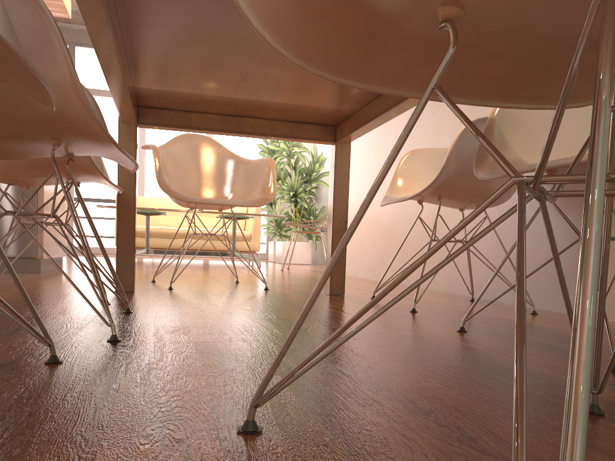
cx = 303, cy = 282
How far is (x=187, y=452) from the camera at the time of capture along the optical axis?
0.54m

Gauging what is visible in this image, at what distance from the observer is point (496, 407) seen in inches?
29.4

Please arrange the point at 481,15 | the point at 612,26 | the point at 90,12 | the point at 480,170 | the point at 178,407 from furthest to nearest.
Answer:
the point at 480,170 → the point at 90,12 → the point at 178,407 → the point at 481,15 → the point at 612,26

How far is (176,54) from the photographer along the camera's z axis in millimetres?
1600

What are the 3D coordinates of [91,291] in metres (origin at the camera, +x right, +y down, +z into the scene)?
(-0.90, 0.04, 2.24)

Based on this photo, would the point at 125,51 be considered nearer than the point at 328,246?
Yes

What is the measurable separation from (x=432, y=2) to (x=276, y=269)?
4916 millimetres

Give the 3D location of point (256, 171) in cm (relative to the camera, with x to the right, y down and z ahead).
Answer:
(-26, -61, 290)

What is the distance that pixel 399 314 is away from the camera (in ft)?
5.97

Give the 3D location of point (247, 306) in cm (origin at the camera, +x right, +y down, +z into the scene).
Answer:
(-20, 9, 190)

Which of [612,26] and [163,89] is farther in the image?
[163,89]

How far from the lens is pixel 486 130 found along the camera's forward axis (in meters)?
1.52

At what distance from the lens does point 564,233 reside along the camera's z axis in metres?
2.09

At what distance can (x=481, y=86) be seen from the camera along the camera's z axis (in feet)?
2.15

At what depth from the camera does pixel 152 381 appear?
82 cm

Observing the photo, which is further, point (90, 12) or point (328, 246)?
point (328, 246)

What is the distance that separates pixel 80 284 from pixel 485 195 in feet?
6.24

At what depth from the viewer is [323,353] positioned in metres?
0.58

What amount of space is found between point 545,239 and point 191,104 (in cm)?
156

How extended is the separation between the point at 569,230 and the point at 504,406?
1.55 m

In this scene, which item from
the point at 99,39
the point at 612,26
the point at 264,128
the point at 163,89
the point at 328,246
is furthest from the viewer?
the point at 328,246

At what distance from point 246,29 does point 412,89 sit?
0.90 m

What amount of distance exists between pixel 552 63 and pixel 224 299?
1.64 meters
